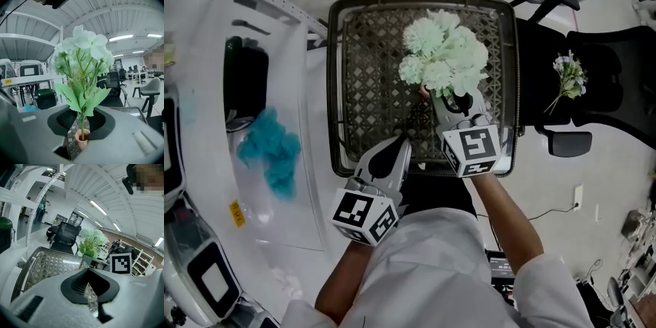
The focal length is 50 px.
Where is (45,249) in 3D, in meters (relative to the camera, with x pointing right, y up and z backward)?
(-0.380, -0.036, -0.442)

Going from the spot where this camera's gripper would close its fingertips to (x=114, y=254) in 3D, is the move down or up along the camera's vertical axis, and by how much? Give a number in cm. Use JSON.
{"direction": "up", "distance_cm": 2.5}

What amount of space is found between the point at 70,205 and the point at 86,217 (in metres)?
1.844

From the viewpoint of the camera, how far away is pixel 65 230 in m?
1.066

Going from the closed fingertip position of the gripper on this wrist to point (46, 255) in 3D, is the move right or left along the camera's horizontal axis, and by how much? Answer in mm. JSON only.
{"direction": "left", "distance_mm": 349}

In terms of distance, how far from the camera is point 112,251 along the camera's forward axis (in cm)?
96.1

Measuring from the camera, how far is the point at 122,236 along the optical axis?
11.498ft

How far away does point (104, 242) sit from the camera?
0.202 meters

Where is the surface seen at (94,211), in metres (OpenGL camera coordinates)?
(1.010, 2.821, -3.332)

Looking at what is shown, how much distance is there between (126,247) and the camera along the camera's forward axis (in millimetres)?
2892

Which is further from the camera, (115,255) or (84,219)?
(84,219)

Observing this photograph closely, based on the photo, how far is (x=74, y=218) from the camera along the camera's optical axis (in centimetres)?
429.8

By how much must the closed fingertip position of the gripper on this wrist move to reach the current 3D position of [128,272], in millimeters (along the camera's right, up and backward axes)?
(103, -21, 25)

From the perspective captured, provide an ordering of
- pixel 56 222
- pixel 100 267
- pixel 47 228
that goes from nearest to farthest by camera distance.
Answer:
pixel 100 267 → pixel 47 228 → pixel 56 222

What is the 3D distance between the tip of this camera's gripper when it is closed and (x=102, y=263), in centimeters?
5.8

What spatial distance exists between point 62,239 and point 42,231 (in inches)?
70.20

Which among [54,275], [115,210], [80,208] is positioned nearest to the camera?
[54,275]

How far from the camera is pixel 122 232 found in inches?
142.91

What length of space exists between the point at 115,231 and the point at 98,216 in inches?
86.03

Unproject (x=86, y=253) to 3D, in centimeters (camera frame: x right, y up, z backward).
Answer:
(2.0, -3.6, -21.8)

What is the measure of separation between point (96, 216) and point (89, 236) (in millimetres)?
4961

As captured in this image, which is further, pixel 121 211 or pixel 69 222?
pixel 69 222

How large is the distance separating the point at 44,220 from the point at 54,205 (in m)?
1.304

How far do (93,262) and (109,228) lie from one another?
5446 mm

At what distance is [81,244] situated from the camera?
0.233m

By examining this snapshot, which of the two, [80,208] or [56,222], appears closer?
[56,222]

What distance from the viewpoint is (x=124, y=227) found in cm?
268.7
